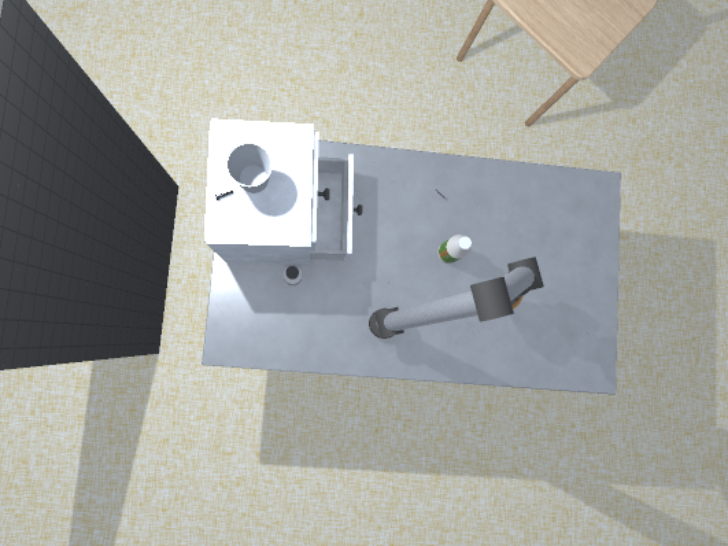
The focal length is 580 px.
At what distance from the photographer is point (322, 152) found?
1518mm

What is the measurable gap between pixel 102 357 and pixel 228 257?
459mm

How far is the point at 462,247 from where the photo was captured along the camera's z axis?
1362 mm

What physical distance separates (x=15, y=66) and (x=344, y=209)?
70.6 centimetres

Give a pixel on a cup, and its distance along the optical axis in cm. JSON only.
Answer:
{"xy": [250, 166], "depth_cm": 119.2}

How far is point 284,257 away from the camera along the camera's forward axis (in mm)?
1353

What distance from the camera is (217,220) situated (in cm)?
117.8

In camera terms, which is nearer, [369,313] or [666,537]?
[369,313]

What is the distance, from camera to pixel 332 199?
1497 millimetres

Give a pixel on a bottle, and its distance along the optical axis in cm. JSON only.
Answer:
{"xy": [454, 248], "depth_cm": 139.2}

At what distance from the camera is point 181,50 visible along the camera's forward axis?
2233 mm

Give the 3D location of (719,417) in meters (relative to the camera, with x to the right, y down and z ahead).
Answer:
(1.393, 0.567, 2.291)

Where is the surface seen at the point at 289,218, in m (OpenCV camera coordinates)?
(-0.152, -0.111, 1.193)

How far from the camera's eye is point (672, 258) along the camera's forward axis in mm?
2345

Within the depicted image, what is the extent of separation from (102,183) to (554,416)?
176.0 centimetres

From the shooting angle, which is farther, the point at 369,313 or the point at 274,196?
the point at 369,313

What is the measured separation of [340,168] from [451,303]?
22.07 inches

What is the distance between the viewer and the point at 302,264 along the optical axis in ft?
4.831
